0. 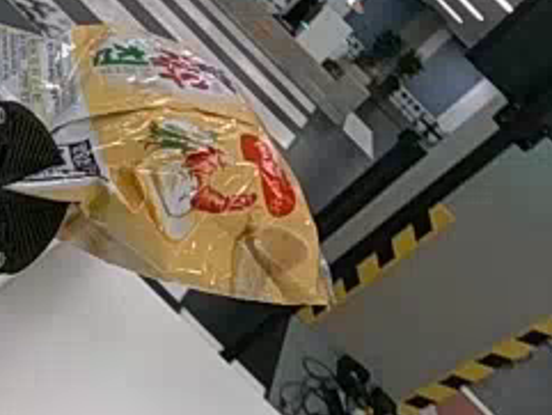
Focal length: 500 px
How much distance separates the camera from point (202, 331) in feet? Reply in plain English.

The distance from the camera to point (202, 331) is 6 feet.

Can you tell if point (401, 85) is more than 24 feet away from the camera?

Yes.

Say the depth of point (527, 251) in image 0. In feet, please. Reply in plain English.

Relative to the camera, point (527, 251) in image 0 sits at a depth of 7 feet.

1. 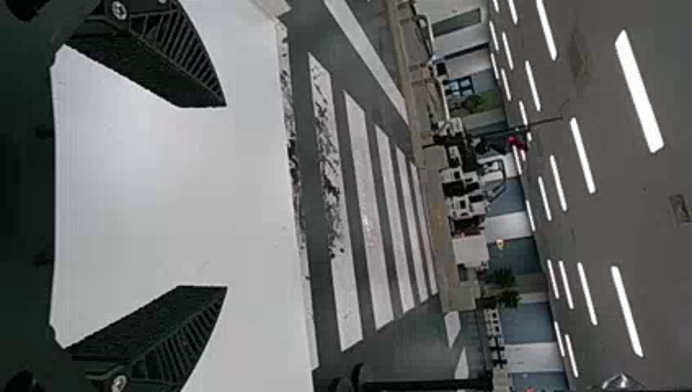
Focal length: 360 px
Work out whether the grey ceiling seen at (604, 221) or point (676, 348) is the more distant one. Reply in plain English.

In this photo, of the grey ceiling seen at (604, 221) and point (676, 348), the more distant one is the grey ceiling seen at (604, 221).

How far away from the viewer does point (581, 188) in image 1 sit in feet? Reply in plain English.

The estimated depth of point (581, 188) in image 1 from the camera is 20 feet.

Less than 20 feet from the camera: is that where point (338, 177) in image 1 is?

Yes.

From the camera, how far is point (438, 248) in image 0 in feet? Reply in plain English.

Point (438, 248) in image 0 lies at roughly 7 feet from the camera.

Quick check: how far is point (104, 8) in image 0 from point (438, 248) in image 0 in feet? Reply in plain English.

From point (104, 8) in image 0 to point (438, 248) in image 0 it is 8 feet.

